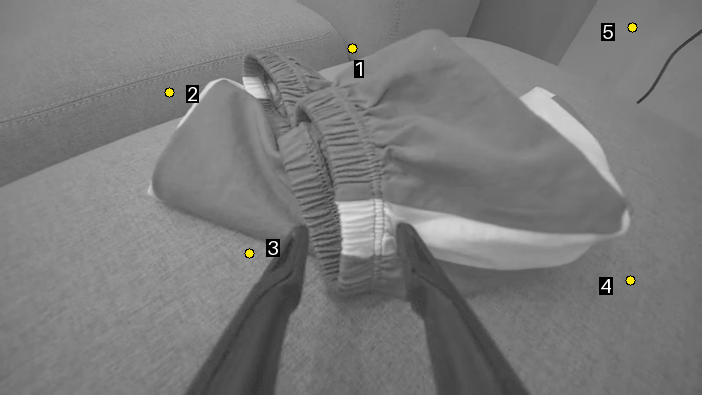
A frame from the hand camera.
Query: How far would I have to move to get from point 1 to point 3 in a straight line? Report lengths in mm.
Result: Roughly 529 mm.
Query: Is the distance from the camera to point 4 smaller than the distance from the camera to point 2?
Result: Yes.
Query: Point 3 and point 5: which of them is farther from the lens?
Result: Point 5 is deeper.
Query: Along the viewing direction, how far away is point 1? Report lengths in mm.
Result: 526 mm, roughly.
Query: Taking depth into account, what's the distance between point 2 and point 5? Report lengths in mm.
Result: Best guess: 989 mm.
